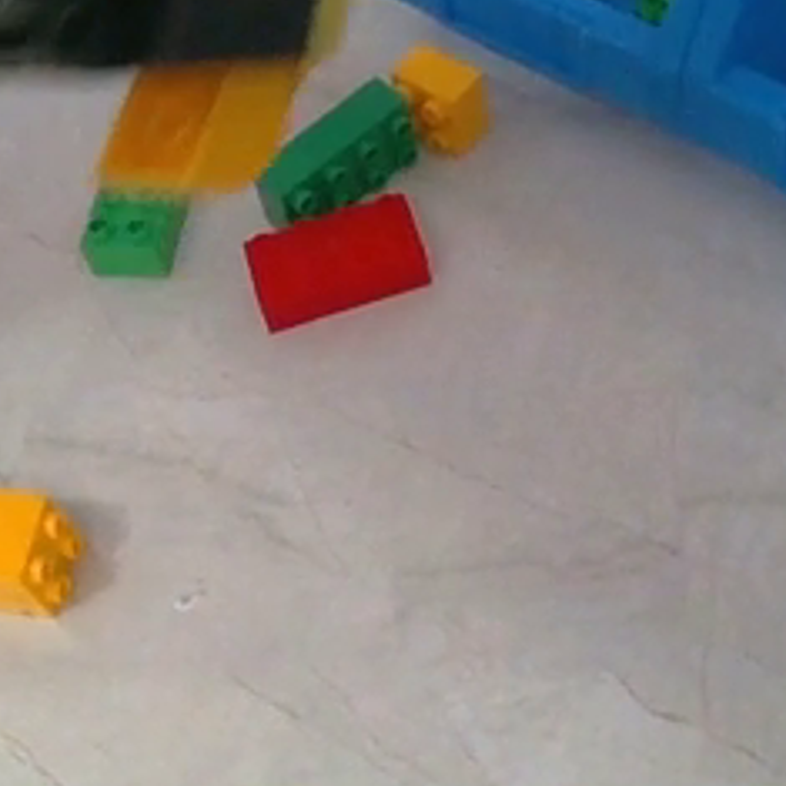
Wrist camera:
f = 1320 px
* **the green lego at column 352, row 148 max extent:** 0.069 m
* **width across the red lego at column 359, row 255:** 0.037 m
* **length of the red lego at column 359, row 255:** 0.062 m
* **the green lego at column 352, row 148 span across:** 0.033 m
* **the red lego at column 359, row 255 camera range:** 0.480 m
